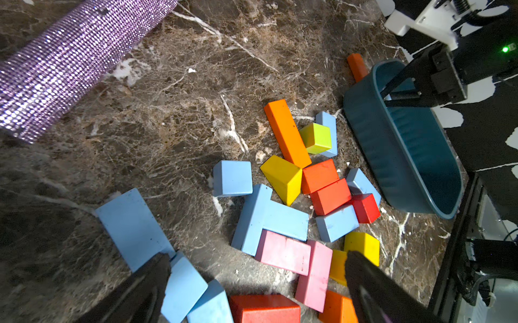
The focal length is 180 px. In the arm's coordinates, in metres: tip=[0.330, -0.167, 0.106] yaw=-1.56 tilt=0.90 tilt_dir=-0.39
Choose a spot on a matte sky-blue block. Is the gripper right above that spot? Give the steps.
Matte sky-blue block: at (335, 224)
Spot straight below the gripper: (212, 244)
Offset right in the image ≈ 0.150 m
Offset up in the image ≈ 0.015 m
Image right, in the arm's axes = (cos(yaw), sin(yaw)) = (cos(-1.56), sin(-1.56)) = (0.011, -1.000)
Image up, in the arm's axes = (-sin(yaw), cos(yaw)) = (1.000, 0.011)
Move = offset right × image right + offset up × image up = 0.150 × (0.011, -1.000) + 0.015 × (1.000, 0.011) = (0.017, -0.150) m
Target = tip + move = (0.330, -0.167) + (0.017, -0.150) = (0.347, -0.317) m
Distance to move = √(0.017² + (-0.150)²) = 0.151 m
Lined up (within 0.02 m)? 0.151 ≥ 0.02, so no
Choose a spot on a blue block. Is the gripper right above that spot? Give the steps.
Blue block: at (126, 218)
Spot straight below the gripper: (212, 244)
Offset right in the image ≈ -0.070 m
Offset up in the image ≈ 0.020 m
Image right, in the arm's axes = (cos(yaw), sin(yaw)) = (cos(-1.56), sin(-1.56)) = (0.011, -1.000)
Image up, in the arm's axes = (-sin(yaw), cos(yaw)) = (1.000, 0.011)
Move = offset right × image right + offset up × image up = -0.070 × (0.011, -1.000) + 0.020 × (1.000, 0.011) = (0.019, 0.070) m
Target = tip + move = (0.330, -0.167) + (0.019, 0.070) = (0.349, -0.097) m
Distance to move = √(0.019² + 0.070²) = 0.073 m
Lined up (within 0.02 m)? 0.073 ≥ 0.02, so no
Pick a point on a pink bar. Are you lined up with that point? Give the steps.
Pink bar: at (312, 287)
Spot straight below the gripper: (212, 244)
Offset right in the image ≈ 0.105 m
Offset up in the image ≈ -0.042 m
Image right, in the arm's axes = (cos(yaw), sin(yaw)) = (cos(-1.56), sin(-1.56)) = (0.011, -1.000)
Image up, in the arm's axes = (-sin(yaw), cos(yaw)) = (1.000, 0.011)
Move = offset right × image right + offset up × image up = 0.105 × (0.011, -1.000) + (-0.042) × (1.000, 0.011) = (-0.041, -0.105) m
Target = tip + move = (0.330, -0.167) + (-0.041, -0.105) = (0.289, -0.272) m
Distance to move = √((-0.041)² + (-0.105)²) = 0.113 m
Lined up (within 0.02 m)? 0.113 ≥ 0.02, so no
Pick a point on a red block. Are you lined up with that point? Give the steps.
Red block: at (331, 196)
Spot straight below the gripper: (212, 244)
Offset right in the image ≈ 0.150 m
Offset up in the image ≈ 0.048 m
Image right, in the arm's axes = (cos(yaw), sin(yaw)) = (cos(-1.56), sin(-1.56)) = (0.011, -1.000)
Image up, in the arm's axes = (-sin(yaw), cos(yaw)) = (1.000, 0.011)
Move = offset right × image right + offset up × image up = 0.150 × (0.011, -1.000) + 0.048 × (1.000, 0.011) = (0.050, -0.149) m
Target = tip + move = (0.330, -0.167) + (0.050, -0.149) = (0.380, -0.316) m
Distance to move = √(0.050² + (-0.149)²) = 0.157 m
Lined up (within 0.02 m)? 0.157 ≥ 0.02, so no
